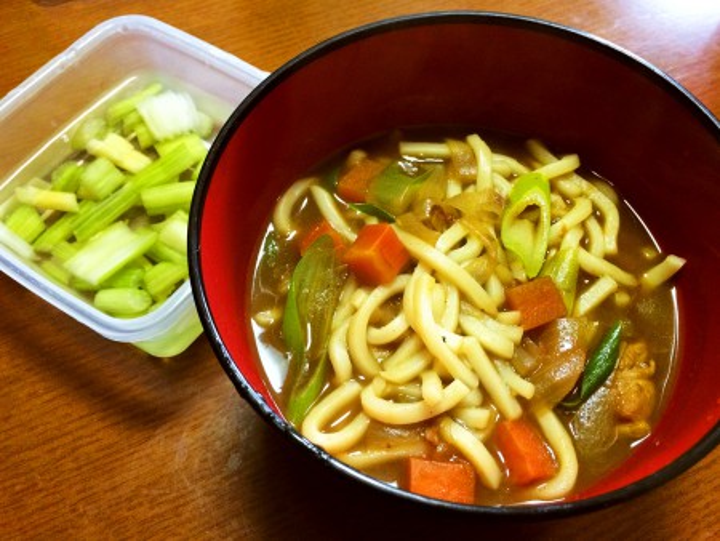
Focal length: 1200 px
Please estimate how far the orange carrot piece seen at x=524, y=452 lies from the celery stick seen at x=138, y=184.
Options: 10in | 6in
6in
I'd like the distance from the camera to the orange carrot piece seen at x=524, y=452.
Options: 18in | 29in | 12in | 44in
12in
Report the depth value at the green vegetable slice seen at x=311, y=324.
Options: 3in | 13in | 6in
13in
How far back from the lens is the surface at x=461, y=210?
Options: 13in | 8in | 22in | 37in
13in
